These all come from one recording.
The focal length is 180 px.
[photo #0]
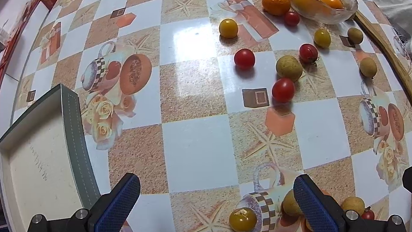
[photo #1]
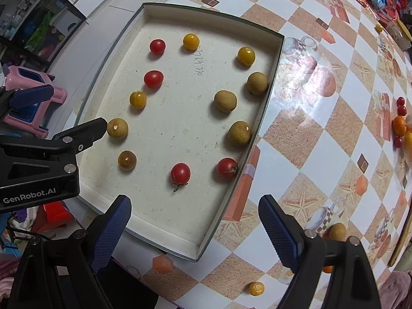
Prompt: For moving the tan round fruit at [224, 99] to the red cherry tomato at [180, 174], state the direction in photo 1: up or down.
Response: down

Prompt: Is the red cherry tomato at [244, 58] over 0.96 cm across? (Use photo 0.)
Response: yes

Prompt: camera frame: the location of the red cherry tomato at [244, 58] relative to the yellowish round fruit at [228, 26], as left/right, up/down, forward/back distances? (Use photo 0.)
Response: right by 1.5 cm, down by 4.2 cm and back by 1.2 cm

